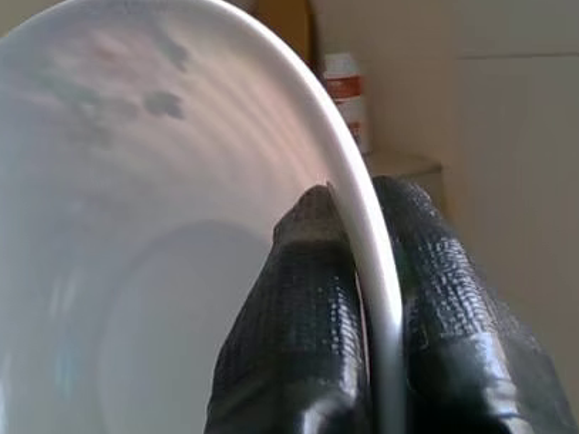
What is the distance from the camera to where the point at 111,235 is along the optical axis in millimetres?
152

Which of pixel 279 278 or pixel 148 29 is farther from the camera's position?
pixel 148 29

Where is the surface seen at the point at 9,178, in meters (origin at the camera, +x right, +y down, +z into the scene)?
(-0.070, -0.010, 0.145)

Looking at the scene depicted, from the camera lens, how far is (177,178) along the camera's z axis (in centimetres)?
14.2

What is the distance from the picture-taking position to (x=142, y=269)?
15.1 cm

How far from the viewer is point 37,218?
5.88 inches

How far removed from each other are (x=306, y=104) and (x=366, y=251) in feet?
0.08

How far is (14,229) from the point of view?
14.9 cm

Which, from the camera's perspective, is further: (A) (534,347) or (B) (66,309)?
(B) (66,309)

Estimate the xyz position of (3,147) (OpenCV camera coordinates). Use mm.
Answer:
(-70, -17, 141)

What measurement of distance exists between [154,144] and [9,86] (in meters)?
0.04

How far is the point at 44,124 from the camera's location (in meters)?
0.14

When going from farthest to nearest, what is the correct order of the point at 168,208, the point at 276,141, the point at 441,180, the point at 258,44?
1. the point at 441,180
2. the point at 168,208
3. the point at 276,141
4. the point at 258,44

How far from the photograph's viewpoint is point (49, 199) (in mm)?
148

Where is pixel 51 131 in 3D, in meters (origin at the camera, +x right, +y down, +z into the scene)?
(-0.057, -0.021, 0.139)

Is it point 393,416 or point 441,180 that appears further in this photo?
point 441,180

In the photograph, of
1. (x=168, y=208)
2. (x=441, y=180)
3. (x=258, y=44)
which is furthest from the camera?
(x=441, y=180)

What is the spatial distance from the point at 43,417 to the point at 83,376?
1.3 cm

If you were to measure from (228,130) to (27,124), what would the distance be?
0.169 ft

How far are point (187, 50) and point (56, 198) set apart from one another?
0.199 ft

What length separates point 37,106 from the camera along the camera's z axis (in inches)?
5.33

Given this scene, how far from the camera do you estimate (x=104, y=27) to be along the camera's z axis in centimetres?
11.4

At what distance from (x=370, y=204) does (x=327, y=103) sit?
0.056 feet
